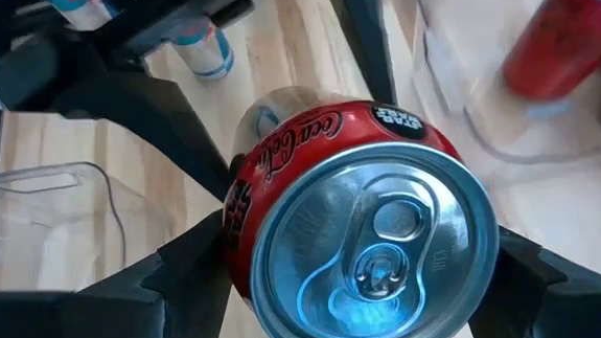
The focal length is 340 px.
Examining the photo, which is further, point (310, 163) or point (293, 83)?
point (293, 83)

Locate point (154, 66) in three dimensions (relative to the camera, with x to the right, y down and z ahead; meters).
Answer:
(-0.178, -0.124, 0.411)

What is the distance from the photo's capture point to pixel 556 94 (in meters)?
0.305

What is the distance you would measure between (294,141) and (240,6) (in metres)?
0.121

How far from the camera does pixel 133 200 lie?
0.357m

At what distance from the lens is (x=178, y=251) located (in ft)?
0.244

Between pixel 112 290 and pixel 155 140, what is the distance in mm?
91

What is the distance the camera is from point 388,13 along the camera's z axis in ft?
1.254

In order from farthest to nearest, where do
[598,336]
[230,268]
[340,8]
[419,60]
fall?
[419,60] → [340,8] → [230,268] → [598,336]

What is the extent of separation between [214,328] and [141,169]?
0.322 metres

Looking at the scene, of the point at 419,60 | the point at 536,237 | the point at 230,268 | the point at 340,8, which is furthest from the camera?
the point at 419,60

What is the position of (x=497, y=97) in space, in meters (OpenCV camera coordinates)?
(0.191, -0.069, 0.330)

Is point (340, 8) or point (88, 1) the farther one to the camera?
point (88, 1)

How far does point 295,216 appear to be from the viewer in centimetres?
6.3

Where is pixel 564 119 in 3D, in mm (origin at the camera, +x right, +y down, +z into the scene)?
(245, -46, 313)

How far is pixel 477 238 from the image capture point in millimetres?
70

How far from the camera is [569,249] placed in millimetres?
279

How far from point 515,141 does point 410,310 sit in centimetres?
30.4

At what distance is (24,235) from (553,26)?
53.4 cm

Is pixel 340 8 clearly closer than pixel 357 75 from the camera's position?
Yes

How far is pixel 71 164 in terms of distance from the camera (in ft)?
1.261

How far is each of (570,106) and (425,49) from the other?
144 mm

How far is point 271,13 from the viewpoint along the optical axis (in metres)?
0.409
